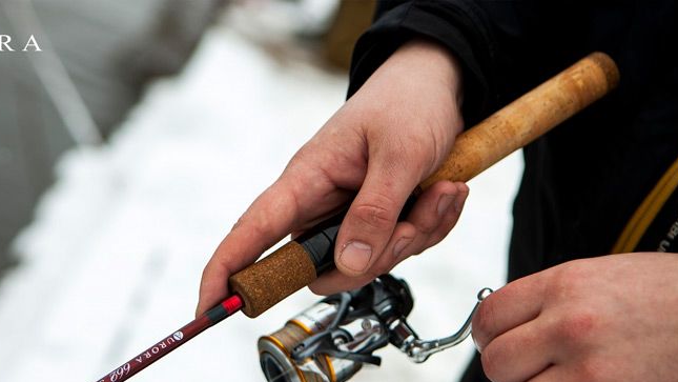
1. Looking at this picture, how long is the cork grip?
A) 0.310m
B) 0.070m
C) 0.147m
A
